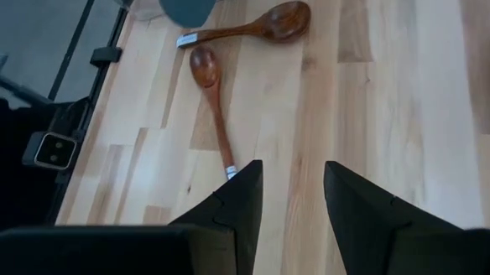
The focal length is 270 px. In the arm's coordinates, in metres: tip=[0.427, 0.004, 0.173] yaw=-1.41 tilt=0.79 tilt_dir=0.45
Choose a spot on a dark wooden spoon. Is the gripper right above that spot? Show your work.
Dark wooden spoon: at (282, 24)
Where the gripper would land: (330, 211)
Offset right in the image ≈ -0.039 m
Offset up in the image ≈ 0.224 m
Image right, in the arm's axes = (cos(yaw), sin(yaw)) = (cos(-1.41), sin(-1.41)) = (0.160, -0.987)
Image up, in the arm's axes = (-sin(yaw), cos(yaw)) = (0.987, 0.160)
Move = offset right × image right + offset up × image up = -0.039 × (0.160, -0.987) + 0.224 × (0.987, 0.160) = (0.215, 0.074) m
New position = tip + move = (0.427, 0.004) + (0.215, 0.074) = (0.642, 0.078) m
Distance to move = √(0.215² + 0.074²) = 0.227 m
Lined up (within 0.02 m)? 0.227 ≥ 0.02, so no
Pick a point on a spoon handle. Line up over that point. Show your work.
Spoon handle: at (193, 38)
Where the gripper would land: (330, 211)
Offset right in the image ≈ -0.172 m
Offset up in the image ≈ 0.241 m
Image right, in the arm's axes = (cos(yaw), sin(yaw)) = (cos(-1.41), sin(-1.41)) = (0.160, -0.987)
Image up, in the arm's axes = (-sin(yaw), cos(yaw)) = (0.987, 0.160)
Move = offset right × image right + offset up × image up = -0.172 × (0.160, -0.987) + 0.241 × (0.987, 0.160) = (0.210, 0.208) m
New position = tip + move = (0.427, 0.004) + (0.210, 0.208) = (0.637, 0.212) m
Distance to move = √(0.210² + 0.208²) = 0.296 m
Lined up already (within 0.02 m)? 0.296 ≥ 0.02, so no
